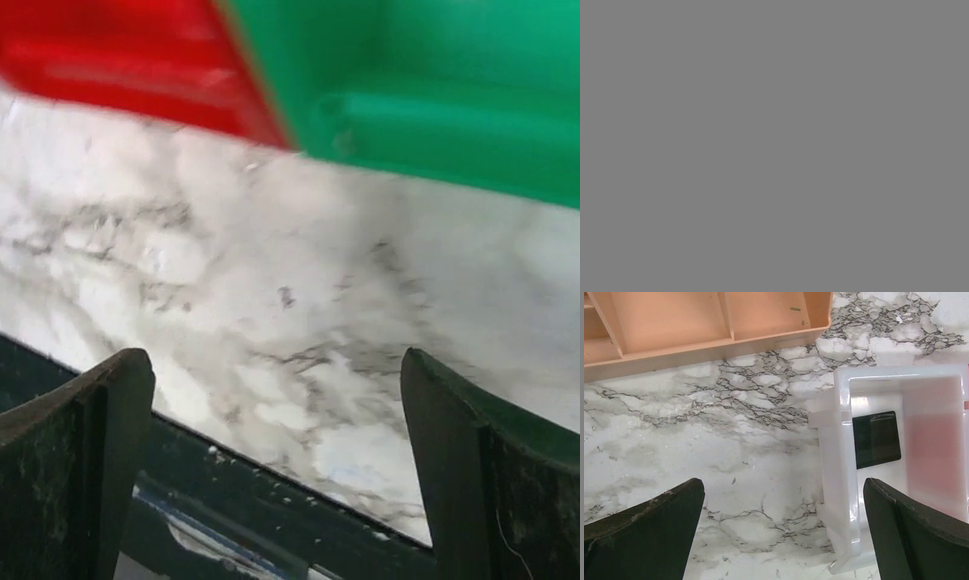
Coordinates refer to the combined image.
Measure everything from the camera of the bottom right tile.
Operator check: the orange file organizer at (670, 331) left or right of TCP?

left

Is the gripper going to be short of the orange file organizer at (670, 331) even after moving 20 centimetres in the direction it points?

no

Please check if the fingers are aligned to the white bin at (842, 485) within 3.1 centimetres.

no

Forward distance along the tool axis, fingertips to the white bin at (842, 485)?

3.4 centimetres

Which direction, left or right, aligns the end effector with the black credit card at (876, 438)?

right

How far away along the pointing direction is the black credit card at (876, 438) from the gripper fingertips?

11.6 centimetres

